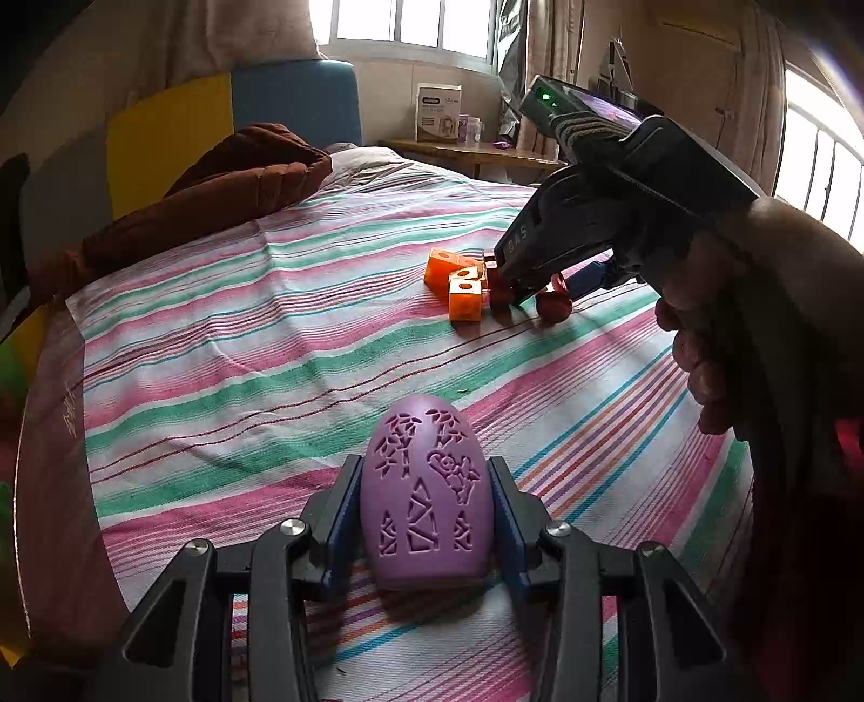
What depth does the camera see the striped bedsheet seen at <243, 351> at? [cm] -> 17.0 cm
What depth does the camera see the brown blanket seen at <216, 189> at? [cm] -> 28.7 cm
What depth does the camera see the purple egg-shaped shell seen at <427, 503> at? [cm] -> 9.0 cm
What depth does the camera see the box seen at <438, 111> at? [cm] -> 87.9 cm
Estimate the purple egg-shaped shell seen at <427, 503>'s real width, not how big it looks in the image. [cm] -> 4.1 cm
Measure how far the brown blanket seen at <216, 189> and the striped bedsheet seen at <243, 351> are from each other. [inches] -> 10.8 in
